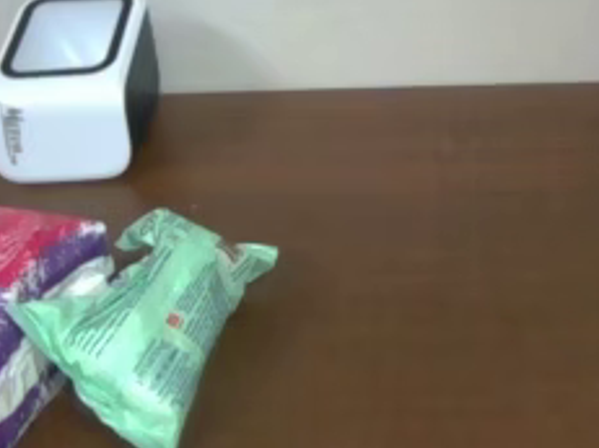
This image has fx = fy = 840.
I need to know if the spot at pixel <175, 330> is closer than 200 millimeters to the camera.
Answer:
no
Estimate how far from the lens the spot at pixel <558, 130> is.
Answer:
About 21.4 inches.
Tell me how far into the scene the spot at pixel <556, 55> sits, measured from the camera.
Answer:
Estimated at 23.5 inches.
